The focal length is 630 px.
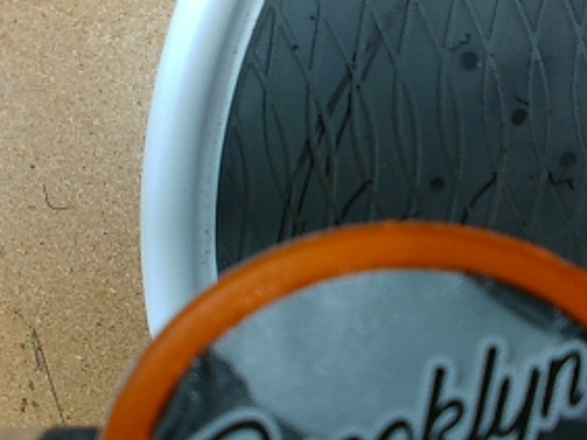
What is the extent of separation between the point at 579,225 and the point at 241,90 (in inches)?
3.28

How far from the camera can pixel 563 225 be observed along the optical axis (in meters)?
0.145

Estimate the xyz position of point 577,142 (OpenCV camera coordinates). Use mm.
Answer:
(63, -17, 140)

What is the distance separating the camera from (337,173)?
0.478 feet

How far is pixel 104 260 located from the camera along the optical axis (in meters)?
0.346

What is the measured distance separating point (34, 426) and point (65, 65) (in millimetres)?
207

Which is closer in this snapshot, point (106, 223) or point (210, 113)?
point (210, 113)

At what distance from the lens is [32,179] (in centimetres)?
33.8

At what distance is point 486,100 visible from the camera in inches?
5.46

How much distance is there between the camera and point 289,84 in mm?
141

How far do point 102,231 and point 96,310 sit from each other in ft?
0.150

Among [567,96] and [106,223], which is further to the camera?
[106,223]

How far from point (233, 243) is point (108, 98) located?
199 mm

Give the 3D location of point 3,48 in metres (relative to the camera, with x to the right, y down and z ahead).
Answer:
(-0.144, -0.085, 0.321)

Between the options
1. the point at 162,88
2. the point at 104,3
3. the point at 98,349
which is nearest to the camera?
the point at 162,88

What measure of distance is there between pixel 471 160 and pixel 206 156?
6.0cm

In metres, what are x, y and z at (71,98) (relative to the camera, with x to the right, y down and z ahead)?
(-0.111, -0.061, 0.325)

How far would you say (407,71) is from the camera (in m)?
0.138

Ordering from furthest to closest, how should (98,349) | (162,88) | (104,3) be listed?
(98,349) > (104,3) > (162,88)

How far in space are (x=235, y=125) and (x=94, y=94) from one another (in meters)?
0.203

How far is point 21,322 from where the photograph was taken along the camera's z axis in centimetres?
36.0

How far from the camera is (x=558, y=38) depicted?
13.4 centimetres

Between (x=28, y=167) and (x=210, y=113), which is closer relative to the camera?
(x=210, y=113)
